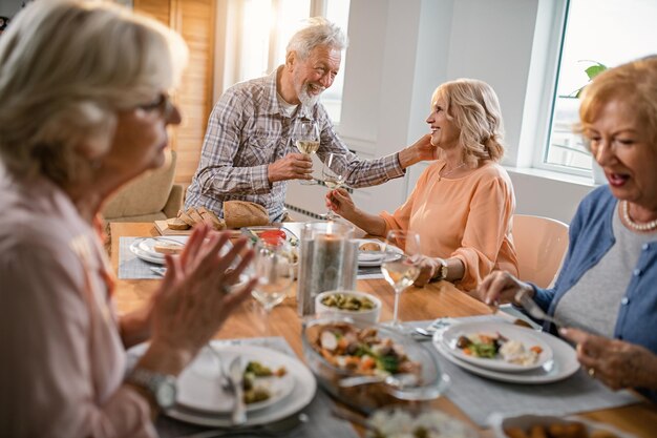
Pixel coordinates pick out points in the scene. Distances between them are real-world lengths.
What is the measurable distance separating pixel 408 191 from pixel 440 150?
1.40 metres

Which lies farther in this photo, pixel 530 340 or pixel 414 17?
pixel 414 17

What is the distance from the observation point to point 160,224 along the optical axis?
7.10 feet

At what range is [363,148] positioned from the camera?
4.36m

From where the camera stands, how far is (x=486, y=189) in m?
2.12

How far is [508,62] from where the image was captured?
349cm

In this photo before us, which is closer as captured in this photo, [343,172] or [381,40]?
[343,172]

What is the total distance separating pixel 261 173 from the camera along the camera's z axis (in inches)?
95.8

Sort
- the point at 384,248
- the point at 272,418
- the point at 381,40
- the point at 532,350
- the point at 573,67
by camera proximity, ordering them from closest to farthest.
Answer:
the point at 272,418, the point at 532,350, the point at 384,248, the point at 573,67, the point at 381,40

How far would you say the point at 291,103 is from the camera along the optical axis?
9.02ft

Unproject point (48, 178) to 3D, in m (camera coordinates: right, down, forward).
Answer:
(-0.39, -0.06, 0.83)

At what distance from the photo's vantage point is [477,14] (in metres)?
3.67

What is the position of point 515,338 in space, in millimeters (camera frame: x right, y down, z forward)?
(419, 267, 1328)

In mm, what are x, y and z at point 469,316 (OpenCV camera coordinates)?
(361, 250, 1521)

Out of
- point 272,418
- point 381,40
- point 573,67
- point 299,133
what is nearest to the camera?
point 272,418

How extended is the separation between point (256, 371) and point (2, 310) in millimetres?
451

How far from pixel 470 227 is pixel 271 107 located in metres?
1.10

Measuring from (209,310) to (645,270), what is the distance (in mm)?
978

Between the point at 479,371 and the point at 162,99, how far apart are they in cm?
77

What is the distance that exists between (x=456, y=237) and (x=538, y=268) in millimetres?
329

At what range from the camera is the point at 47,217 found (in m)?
0.77

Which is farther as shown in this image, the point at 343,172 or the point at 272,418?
the point at 343,172

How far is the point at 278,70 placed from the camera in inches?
108
